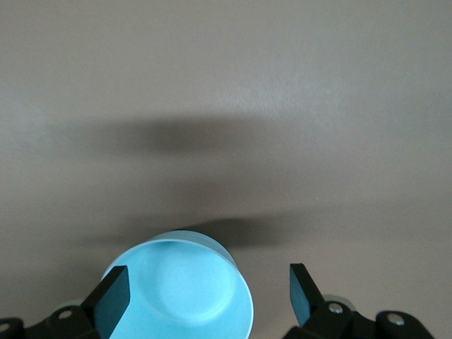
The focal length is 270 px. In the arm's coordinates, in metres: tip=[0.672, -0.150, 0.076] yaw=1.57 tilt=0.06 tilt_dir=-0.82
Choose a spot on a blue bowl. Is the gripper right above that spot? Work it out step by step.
Blue bowl: at (191, 293)
Spot straight below the gripper: (218, 224)
Gap right in the image: about -0.026 m
Gap up in the image: about -0.066 m
Image right, in the arm's axes = (cos(yaw), sin(yaw)) = (cos(1.57), sin(1.57)) = (0.001, 1.000)
Image up, in the arm's axes = (-sin(yaw), cos(yaw)) = (-1.000, 0.001)
Move = gap right * image right + gap up * image up = -0.026 * (0.001, 1.000) + (-0.066) * (-1.000, 0.001) = (0.066, -0.026) m
New position = tip + move = (0.672, -0.150) + (0.066, -0.026) = (0.738, -0.176) m
Length of the move = sqrt(0.066^2 + (-0.026)^2) = 0.071 m
Lined up (within 0.02 m)? 0.071 >= 0.02, so no
